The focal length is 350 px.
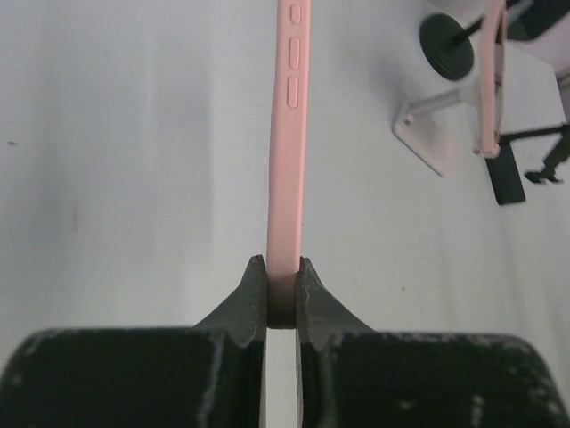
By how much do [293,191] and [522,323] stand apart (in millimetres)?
531

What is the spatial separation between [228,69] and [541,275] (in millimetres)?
563

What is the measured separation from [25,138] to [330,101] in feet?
0.988

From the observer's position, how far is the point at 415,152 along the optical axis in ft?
1.518

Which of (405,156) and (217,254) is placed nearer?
(217,254)

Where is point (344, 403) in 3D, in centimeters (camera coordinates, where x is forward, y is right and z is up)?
(3.0, 0.5, -1.6)

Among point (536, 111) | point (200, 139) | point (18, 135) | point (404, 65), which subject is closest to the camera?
point (18, 135)

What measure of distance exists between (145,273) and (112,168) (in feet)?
0.288

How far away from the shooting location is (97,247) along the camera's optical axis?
0.262 metres

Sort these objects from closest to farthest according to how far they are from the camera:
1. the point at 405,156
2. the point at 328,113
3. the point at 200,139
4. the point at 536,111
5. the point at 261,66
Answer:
the point at 200,139
the point at 261,66
the point at 328,113
the point at 405,156
the point at 536,111

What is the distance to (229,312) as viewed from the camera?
8.6cm

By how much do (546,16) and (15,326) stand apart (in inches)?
24.73

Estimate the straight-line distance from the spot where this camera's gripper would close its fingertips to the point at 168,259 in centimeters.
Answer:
16.7

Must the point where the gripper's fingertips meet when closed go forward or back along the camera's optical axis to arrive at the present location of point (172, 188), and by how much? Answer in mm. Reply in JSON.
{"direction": "forward", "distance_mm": 149}

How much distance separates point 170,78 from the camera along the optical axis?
319mm

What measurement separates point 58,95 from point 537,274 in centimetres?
66.3

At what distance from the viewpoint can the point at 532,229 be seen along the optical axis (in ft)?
1.855

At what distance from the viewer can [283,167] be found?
0.122 meters

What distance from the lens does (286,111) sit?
0.121 metres

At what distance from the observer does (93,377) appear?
31 mm

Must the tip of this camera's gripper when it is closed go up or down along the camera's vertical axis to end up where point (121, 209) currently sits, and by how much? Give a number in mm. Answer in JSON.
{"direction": "up", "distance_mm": 23}

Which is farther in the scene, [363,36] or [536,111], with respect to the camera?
[536,111]

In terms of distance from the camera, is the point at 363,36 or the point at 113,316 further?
the point at 363,36

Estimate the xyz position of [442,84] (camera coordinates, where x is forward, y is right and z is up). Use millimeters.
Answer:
(531, 237, 204)

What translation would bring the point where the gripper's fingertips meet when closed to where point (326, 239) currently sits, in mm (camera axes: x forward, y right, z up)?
(216, 42, -6)

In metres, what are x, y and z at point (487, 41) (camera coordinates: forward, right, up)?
(0.312, 0.181, 0.159)

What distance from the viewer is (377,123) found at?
44.1 cm
